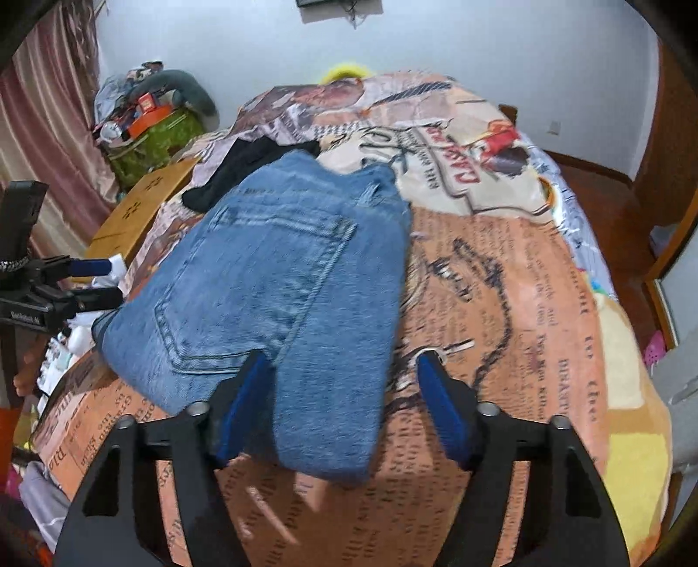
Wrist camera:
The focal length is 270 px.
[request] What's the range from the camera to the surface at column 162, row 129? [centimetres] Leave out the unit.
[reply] 107.9
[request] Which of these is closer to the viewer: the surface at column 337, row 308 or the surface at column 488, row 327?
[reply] surface at column 337, row 308
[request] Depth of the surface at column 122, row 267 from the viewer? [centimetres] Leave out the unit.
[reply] 47.3
